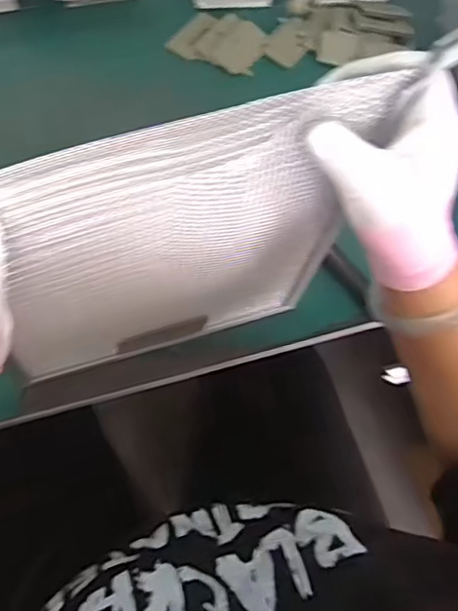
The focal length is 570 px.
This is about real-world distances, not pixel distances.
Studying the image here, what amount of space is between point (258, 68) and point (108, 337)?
1.369 feet

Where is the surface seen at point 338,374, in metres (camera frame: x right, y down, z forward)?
(0.151, 0.089, 0.846)

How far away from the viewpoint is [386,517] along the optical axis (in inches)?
30.25

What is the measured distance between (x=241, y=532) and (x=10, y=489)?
362mm

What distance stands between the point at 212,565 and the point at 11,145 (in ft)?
1.81

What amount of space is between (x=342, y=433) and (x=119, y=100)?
52.3cm

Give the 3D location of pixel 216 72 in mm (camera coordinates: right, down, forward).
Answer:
(-15, -305, 702)

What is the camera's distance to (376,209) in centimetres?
32.8

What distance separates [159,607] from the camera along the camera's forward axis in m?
0.34

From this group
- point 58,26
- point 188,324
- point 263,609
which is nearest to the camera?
point 263,609

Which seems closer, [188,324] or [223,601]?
[223,601]

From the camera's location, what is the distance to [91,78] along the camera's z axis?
0.70 m

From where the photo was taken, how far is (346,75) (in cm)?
31.3

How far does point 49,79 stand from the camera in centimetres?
69.3

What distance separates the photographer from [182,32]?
0.70 m

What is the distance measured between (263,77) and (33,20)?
1.042 feet

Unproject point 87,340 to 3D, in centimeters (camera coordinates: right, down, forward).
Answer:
(-12.5, 2.8, 50.2)

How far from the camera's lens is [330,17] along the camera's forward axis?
28.79 inches

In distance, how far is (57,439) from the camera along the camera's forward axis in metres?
0.73

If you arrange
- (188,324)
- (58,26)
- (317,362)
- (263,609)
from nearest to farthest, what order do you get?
(263,609), (188,324), (58,26), (317,362)

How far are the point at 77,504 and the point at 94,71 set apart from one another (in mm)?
547

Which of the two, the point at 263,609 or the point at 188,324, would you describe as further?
the point at 188,324

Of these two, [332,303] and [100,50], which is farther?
[100,50]
